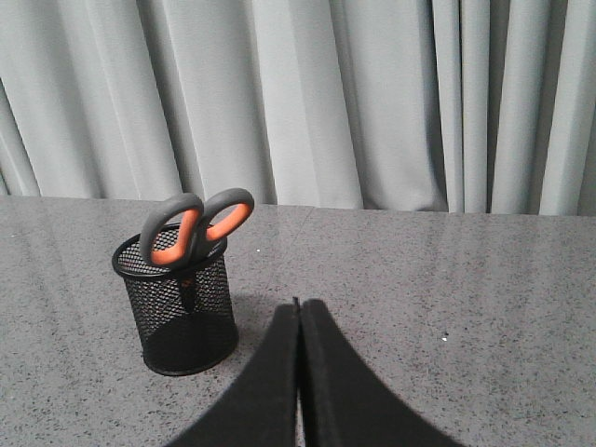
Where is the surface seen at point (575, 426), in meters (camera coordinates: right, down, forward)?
(0.177, 0.137, 0.297)

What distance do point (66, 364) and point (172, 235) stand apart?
13.9 cm

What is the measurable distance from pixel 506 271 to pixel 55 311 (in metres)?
0.459

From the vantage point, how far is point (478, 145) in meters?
0.580

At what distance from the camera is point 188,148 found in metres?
0.711

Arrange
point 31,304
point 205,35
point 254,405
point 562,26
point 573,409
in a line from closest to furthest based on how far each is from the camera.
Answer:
point 254,405
point 573,409
point 31,304
point 562,26
point 205,35

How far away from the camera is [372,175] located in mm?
671

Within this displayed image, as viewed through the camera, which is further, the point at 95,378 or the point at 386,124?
the point at 386,124

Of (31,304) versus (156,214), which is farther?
(31,304)

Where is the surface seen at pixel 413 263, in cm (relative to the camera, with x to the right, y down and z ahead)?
(12.1, 5.4, 49.7)

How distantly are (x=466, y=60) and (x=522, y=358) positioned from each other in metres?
0.352

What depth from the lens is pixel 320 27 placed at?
0.573 meters

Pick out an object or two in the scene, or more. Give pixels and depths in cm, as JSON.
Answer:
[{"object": "scissors", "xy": [196, 226], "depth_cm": 29.8}, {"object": "bucket", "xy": [182, 307], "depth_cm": 33.8}]

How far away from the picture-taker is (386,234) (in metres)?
0.562

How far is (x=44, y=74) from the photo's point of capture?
0.703 metres

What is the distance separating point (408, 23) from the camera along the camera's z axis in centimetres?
56.8

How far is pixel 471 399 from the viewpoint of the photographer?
32.4 cm

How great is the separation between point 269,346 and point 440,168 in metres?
0.591
